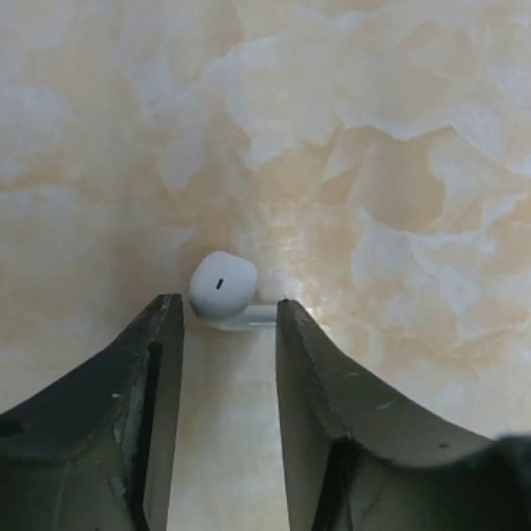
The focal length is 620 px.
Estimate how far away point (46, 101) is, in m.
0.14
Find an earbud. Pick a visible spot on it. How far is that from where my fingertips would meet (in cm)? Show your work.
Where the fingertips would meet: pixel (223, 314), depth ≈ 14.9 cm
Earbud: pixel (220, 287), depth ≈ 15.4 cm
Forward = object depth - fingertip depth = 15.4 - 14.9 = 0.5 cm
Right of the fingertips ≈ -0.1 cm
Down from the fingertips ≈ -0.6 cm
Distance = sqrt(forward^2 + right^2 + down^2) = sqrt(0.5^2 + (-0.1)^2 + (-0.6)^2) = 0.8 cm
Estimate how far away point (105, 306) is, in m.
0.15
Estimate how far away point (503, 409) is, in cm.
18.1
